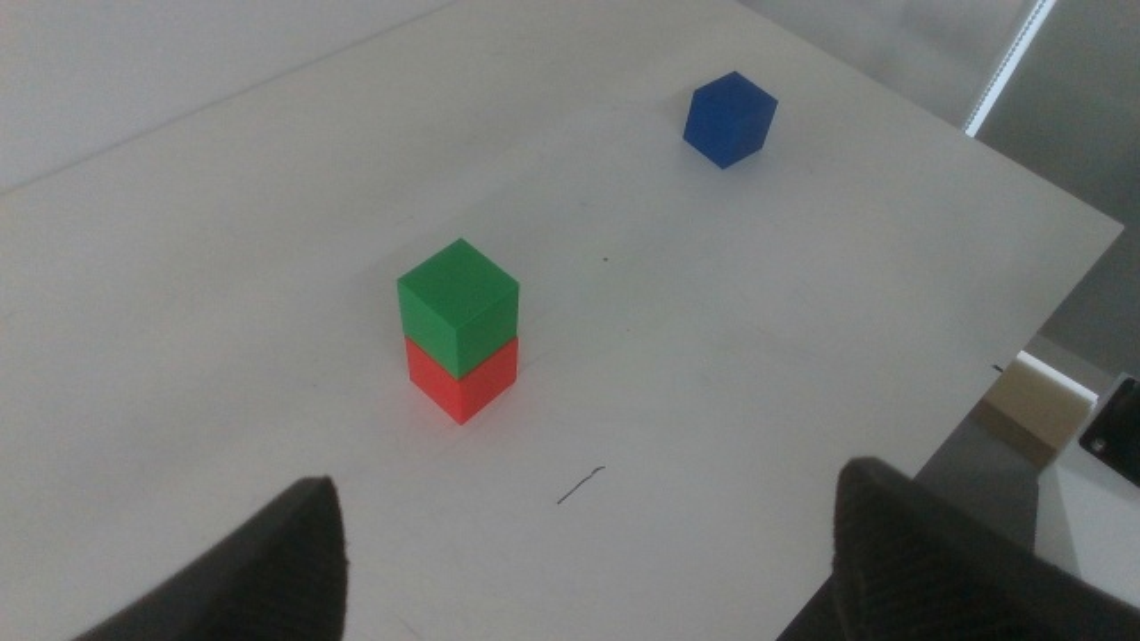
<question>Tell me the distance from the viewpoint to the blue cube at pixel (734, 105). [inches] No need to be exact.</question>
<answer>Roughly 26 inches from the viewpoint.</answer>
<question>need width of the blue cube at pixel (734, 105)
[inches] No need to be exact.</question>
<answer>I'd put it at 3 inches.</answer>
<question>Does the width of the small matte green cube at pixel (456, 291) exceed 2 inches? (yes/no)</question>
<answer>yes</answer>
<question>At what distance from the camera does the small matte green cube at pixel (456, 291) appear? [inches] No need to be exact.</question>
<answer>I'd estimate 18 inches.</answer>
